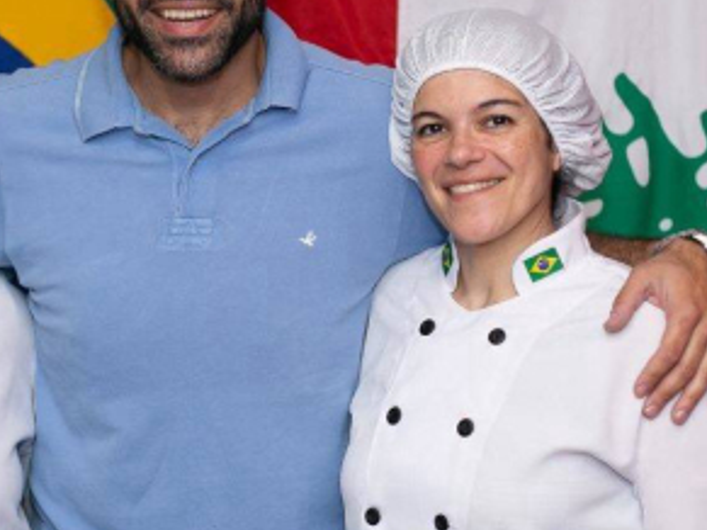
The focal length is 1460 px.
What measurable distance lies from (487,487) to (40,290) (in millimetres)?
715

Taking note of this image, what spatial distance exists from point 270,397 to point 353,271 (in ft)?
0.70

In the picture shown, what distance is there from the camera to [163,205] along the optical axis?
204cm

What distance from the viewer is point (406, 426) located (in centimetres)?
184

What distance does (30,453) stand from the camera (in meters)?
2.10

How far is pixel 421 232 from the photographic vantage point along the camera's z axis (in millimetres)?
2128

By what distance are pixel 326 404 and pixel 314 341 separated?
0.29ft

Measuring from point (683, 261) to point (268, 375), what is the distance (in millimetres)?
566

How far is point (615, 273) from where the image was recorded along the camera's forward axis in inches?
74.0

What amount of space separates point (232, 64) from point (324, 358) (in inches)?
17.1

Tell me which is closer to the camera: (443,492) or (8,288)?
(443,492)

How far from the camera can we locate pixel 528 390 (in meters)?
1.79

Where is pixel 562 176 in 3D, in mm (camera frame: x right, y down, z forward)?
(272, -115, 1955)

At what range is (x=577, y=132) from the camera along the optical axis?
187cm

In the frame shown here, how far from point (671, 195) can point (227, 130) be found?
1.05m

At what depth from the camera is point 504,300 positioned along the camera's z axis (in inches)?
74.2

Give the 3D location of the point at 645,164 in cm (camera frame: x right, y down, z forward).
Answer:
(54, -18, 277)

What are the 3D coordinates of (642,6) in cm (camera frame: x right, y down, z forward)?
(52, -47, 273)

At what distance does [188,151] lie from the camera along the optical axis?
6.78ft
